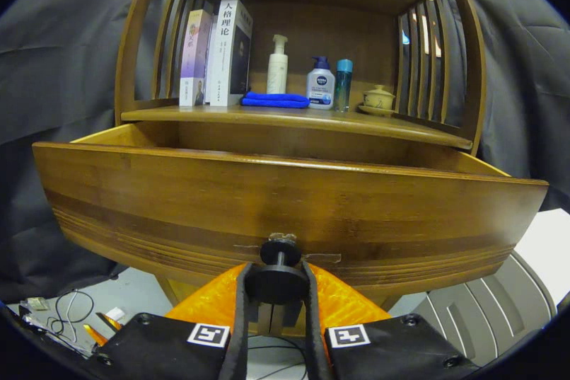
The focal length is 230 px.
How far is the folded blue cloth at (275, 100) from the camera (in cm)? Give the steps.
Physical size ~ 13.8 cm
Opposite edges: (240, 99), (309, 101)
Size in pixels = sqrt((309 - 240)**2 + (101 - 99)**2) = 69 px
Distance = focal length * physical size / size in pixels = 230 * 13.8 / 69 = 46.0 cm
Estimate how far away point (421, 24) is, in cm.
34.0
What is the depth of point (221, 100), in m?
0.403
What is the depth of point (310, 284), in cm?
10.3
